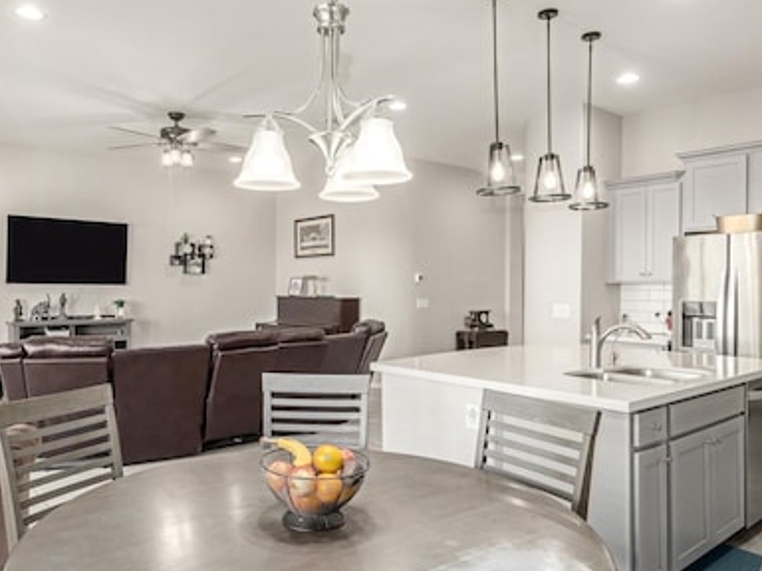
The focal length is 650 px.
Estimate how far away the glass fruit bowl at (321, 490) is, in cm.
146.7
